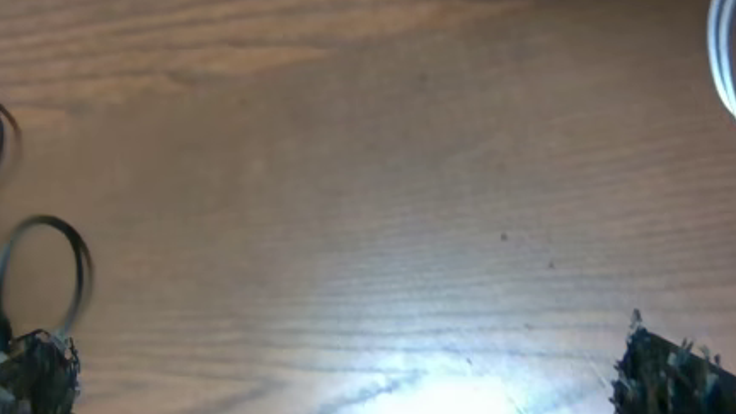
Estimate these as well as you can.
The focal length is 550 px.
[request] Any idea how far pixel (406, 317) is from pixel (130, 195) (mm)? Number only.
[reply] 186
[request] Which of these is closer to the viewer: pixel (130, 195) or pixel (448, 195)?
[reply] pixel (448, 195)
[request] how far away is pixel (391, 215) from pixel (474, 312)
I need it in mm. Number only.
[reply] 66
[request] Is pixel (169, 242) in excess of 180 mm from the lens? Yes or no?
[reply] Yes.
